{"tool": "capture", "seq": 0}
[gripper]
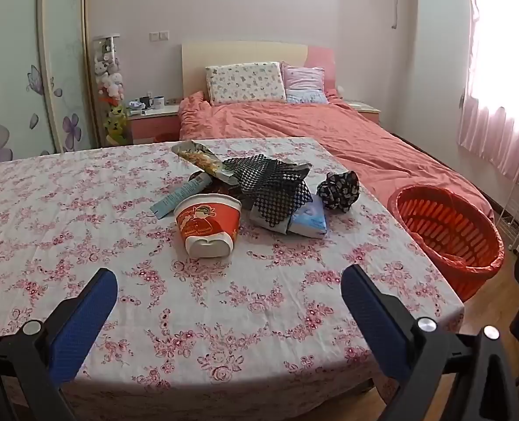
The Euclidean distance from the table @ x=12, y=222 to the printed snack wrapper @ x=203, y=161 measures 0.37 m.
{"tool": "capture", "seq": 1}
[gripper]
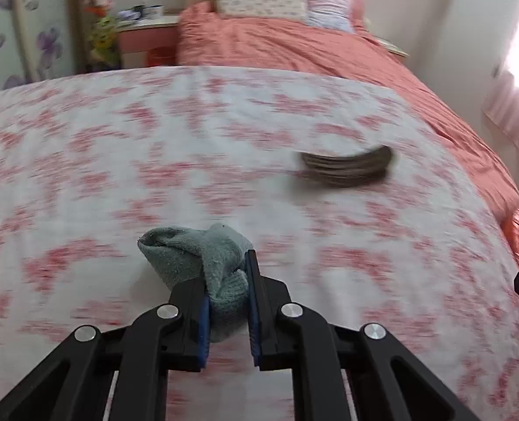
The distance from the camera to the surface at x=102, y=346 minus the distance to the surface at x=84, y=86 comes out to -0.21 m.
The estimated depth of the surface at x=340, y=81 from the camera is 0.38 m.
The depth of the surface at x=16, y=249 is 0.13 m.
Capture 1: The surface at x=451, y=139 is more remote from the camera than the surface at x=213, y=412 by 0.82 m.
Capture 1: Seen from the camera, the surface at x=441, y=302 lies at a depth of 0.17 m.
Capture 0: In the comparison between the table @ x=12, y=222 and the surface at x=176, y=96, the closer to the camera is the table @ x=12, y=222.
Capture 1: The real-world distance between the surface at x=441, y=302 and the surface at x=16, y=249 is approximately 0.32 m.
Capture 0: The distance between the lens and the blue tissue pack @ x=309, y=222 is 0.36 m.
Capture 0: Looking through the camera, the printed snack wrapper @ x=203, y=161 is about 0.43 m away.
